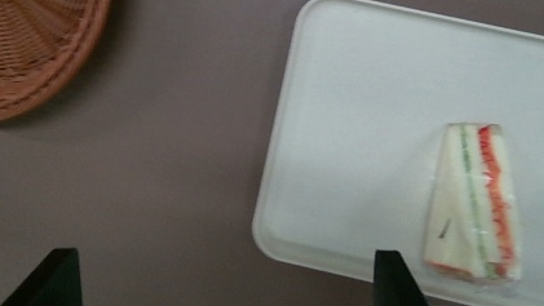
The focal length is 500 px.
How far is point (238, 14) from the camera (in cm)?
48.6
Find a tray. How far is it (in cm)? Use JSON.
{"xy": [377, 75], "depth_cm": 47.8}
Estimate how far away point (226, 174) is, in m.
0.50
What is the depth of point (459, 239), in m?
0.42
